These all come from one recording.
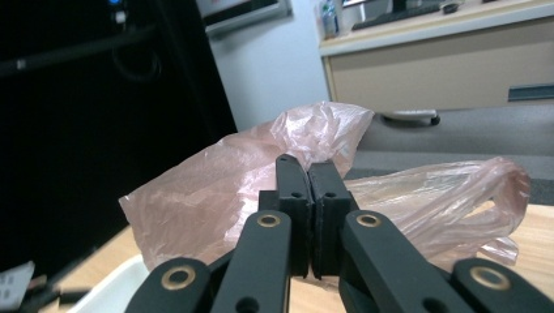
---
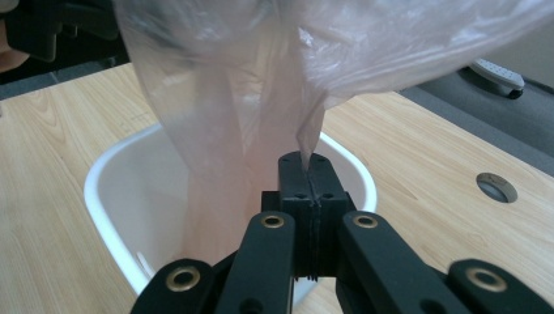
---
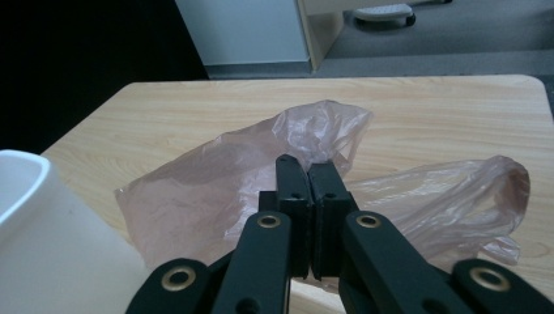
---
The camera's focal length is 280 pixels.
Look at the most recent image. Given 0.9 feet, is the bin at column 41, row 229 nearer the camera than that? Yes
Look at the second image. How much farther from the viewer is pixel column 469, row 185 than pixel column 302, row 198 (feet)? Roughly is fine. About 1 foot.
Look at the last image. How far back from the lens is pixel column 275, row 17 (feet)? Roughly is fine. It's roughly 5 feet from the lens.
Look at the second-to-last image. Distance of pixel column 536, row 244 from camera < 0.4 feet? No
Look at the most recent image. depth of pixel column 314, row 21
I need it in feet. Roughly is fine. It's roughly 5 feet from the lens.
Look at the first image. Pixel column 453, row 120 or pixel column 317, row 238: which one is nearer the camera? Pixel column 317, row 238 is nearer.
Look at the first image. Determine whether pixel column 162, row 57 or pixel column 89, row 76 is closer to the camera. Pixel column 89, row 76 sits closer.
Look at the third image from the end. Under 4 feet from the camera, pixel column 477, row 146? No
